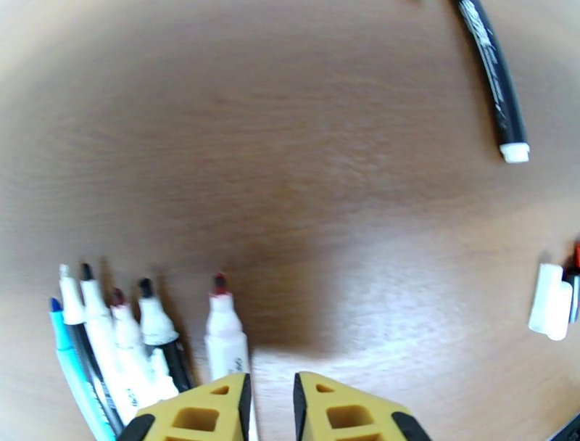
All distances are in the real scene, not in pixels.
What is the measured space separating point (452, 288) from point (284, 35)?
5.10 inches

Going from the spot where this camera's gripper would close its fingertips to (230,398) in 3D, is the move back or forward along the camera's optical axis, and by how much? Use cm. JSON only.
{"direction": "back", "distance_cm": 1.7}

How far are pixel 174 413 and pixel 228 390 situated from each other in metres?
0.018

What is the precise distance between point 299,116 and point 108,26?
0.368 ft

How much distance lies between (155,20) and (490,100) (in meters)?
0.163

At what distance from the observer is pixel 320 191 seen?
0.374 ft

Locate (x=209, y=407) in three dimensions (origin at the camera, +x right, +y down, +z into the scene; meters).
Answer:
(-0.017, 0.046, 0.069)

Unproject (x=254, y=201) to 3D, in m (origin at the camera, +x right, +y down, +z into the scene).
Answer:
(-0.008, -0.011, 0.115)

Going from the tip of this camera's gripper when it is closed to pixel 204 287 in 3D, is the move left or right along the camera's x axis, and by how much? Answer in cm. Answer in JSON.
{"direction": "left", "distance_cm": 3.1}

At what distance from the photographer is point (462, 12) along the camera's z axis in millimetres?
95

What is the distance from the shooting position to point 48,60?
0.112 m

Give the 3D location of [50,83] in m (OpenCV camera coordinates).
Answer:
(-0.122, -0.080, 0.113)

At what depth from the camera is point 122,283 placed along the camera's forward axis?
4.78 inches

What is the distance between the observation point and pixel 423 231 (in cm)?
11.4

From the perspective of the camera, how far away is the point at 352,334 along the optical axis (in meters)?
0.119

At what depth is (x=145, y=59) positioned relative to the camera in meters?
0.111

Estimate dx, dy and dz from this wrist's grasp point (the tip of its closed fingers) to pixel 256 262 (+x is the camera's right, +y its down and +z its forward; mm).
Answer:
(-10, -36, 28)

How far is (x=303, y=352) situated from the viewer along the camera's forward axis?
0.397 ft

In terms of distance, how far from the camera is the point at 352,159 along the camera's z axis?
0.112 metres

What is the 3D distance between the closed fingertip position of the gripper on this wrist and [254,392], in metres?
0.043

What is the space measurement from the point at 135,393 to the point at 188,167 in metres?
0.101

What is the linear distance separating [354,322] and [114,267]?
0.347ft
